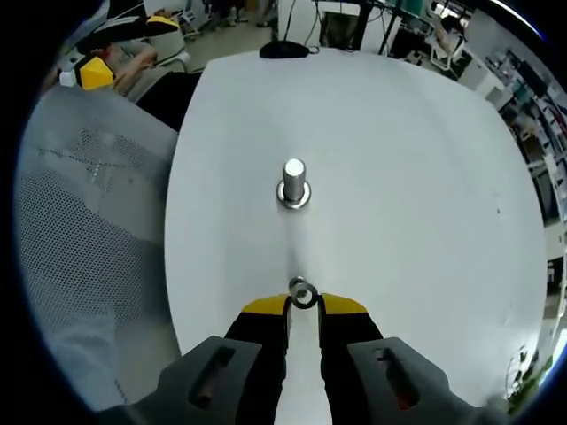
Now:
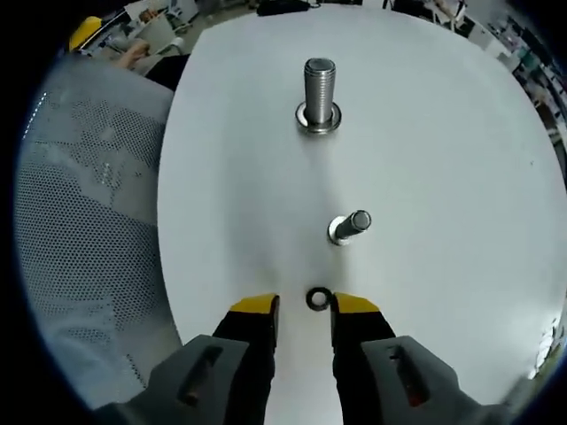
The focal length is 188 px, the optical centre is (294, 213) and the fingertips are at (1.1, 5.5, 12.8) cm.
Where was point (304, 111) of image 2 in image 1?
[282, 189]
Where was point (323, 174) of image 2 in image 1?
[293, 241]
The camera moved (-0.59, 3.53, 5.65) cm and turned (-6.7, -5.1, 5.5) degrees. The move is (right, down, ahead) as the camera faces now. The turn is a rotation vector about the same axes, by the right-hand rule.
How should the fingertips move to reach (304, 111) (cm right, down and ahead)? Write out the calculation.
Same point in image 1: (282, 189)
Lens distortion: too large to triangulate
Estimated depth ≈ 13.8 cm
Right of the camera ≈ 0.8 cm
Down from the camera ≈ -8.4 cm
Offset = (right, down, depth) - fingertips = (0.8, -8.4, 13.8) - (1.1, 5.5, 12.8) = (-0.3, -13.9, 1.0) cm
If I closed now, would that point be between the fingertips? no
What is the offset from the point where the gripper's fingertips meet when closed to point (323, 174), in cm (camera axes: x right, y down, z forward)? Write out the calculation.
Same point in image 1: (293, 241)
Lens distortion: small
Without the rotation = (293, 241) rotated by (6.7, 5.1, -5.5) degrees = (311, 218)
Disparity in y = 218 - 174 = 44 px
Pixels from centre = 218 - 213 = 5 px
Depth = (focal length × move down - pixels from centre × move ahead) / disparity = (188 × 3.53 - 5 × 5.65) / 44 = (663.64 - 28.25) / 44 = 635.39 / 44 = 14.4 cm
Right of the camera = (x - centre x) × depth / focal length = (323 - 294) × 14.4 / 188 = 2.2 cm
Down from the camera = (y - centre y) × depth / focal length = (174 - 213) × 14.4 / 188 = -3.0 cm
Offset = (right, down, depth) - fingertips = (2.2, -3.0, 14.4) - (1.1, 5.5, 12.8) = (1.1, -8.5, 1.6) cm
If I closed now, would that point be between the fingertips? no
